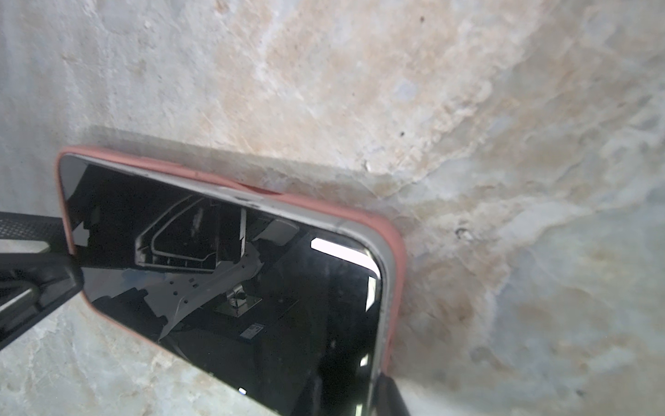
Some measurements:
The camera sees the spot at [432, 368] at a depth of 10 cm.
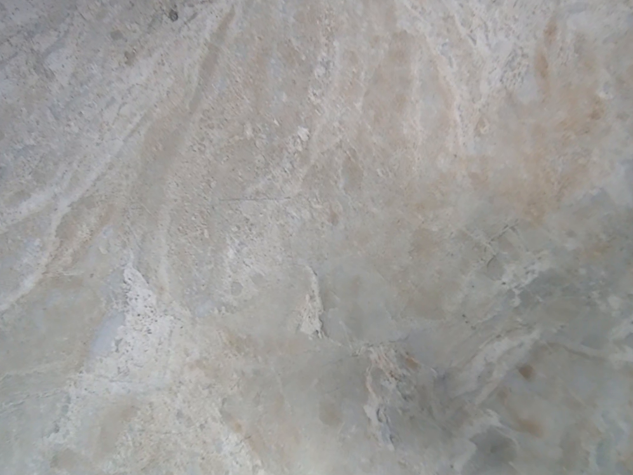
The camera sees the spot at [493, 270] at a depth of 15 cm.
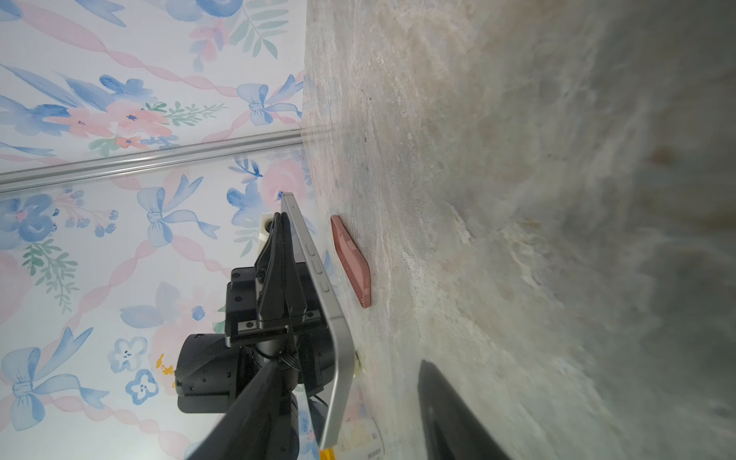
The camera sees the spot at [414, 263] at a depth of 20 cm.
